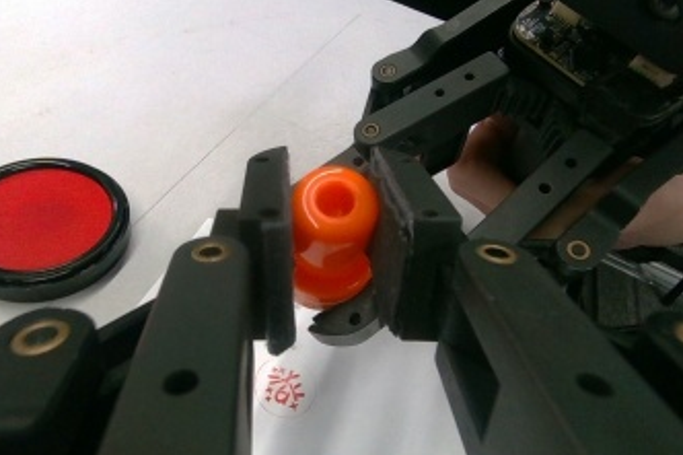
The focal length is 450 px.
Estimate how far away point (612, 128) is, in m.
0.11
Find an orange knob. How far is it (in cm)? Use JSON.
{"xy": [336, 208], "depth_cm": 10.1}
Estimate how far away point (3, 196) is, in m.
0.18
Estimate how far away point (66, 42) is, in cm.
28.3
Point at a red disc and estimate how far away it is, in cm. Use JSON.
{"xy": [40, 217], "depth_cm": 18.2}
